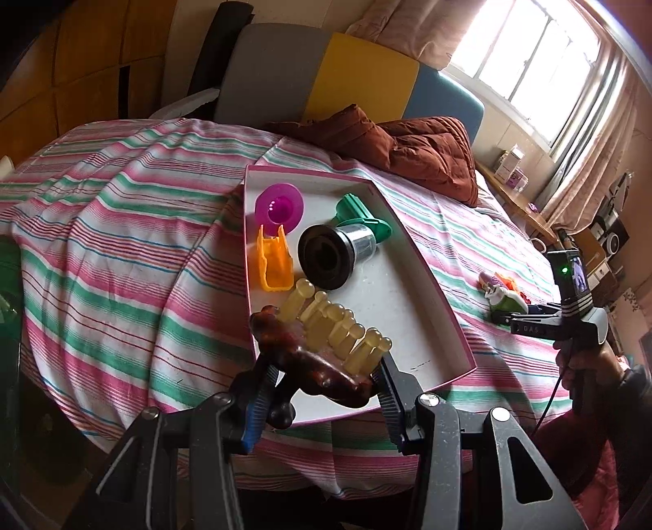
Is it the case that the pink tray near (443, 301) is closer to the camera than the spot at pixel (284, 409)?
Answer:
no
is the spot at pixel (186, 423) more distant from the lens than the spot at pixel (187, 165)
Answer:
no
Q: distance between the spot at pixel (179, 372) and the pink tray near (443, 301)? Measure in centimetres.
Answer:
24.9 centimeters
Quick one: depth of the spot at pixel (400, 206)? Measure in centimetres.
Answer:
40.8 centimeters
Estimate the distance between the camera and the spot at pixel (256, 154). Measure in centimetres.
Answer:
37.5 centimeters
